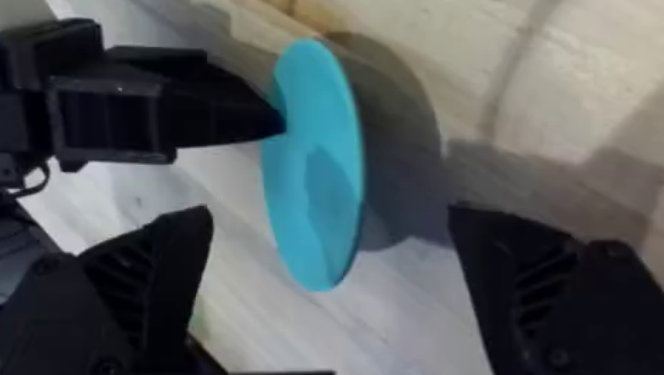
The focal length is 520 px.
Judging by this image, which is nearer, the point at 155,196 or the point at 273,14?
the point at 273,14

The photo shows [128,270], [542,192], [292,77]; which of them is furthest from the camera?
[292,77]

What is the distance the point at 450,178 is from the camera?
227 millimetres

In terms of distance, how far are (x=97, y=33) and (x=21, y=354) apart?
0.194 m

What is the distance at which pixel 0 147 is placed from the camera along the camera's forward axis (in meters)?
0.216

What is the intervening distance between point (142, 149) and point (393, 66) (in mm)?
116

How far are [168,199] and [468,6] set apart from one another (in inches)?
10.45

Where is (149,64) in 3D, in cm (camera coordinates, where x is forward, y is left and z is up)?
(27.3, 9.7, 6.5)

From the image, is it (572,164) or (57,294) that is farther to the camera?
(572,164)

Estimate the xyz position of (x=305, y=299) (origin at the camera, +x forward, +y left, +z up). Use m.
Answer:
(0.319, 0.016, -0.068)

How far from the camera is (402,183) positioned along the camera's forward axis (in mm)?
244

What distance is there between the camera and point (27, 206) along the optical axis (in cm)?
57.6

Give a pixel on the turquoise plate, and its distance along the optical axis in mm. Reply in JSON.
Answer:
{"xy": [319, 164], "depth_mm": 231}

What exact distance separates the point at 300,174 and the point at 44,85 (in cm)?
11.6

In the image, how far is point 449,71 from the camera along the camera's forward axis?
211 mm

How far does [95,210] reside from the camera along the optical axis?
468 mm

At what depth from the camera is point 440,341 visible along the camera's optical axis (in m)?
0.262

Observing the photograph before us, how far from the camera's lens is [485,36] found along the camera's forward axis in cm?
19.7
